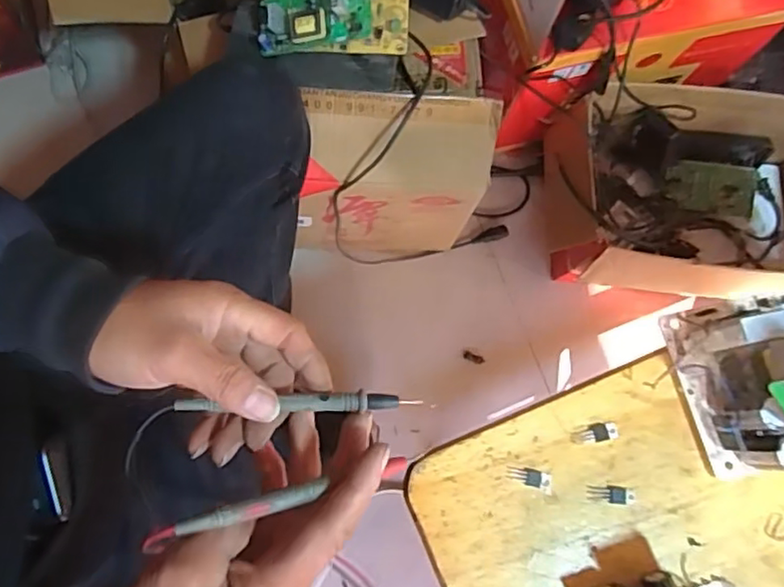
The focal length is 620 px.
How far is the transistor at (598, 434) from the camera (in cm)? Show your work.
Edges: (572, 435), (619, 434)
Real size ≈ 3.1 cm
Size in the image = √((619 − 572)² + (435 − 434)²) = 47 px
Depth = focal length × real size ÷ size in the image = 620 × 3.1 ÷ 47 = 40.9 cm
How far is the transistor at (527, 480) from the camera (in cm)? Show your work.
Edges: (509, 470), (551, 485)
Real size ≈ 2.9 cm
Size in the image = √((551 − 509)² + (485 − 470)²) = 45 px
Depth = focal length × real size ÷ size in the image = 620 × 2.9 ÷ 45 = 40.0 cm
